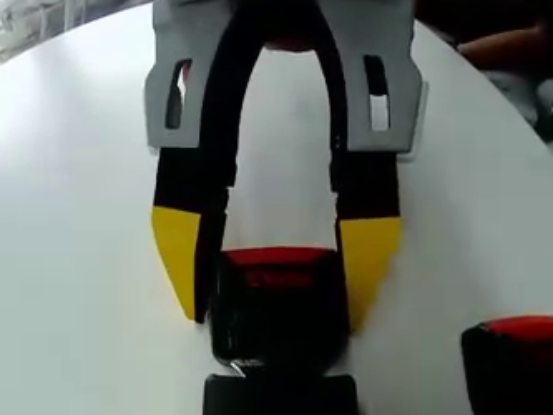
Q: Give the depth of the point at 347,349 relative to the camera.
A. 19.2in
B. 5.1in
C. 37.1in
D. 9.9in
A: B
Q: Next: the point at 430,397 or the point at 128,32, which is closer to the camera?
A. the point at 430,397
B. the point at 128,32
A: A
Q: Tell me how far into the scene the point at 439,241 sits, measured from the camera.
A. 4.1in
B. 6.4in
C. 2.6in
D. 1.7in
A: B
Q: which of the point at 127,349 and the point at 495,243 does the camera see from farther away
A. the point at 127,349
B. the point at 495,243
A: B
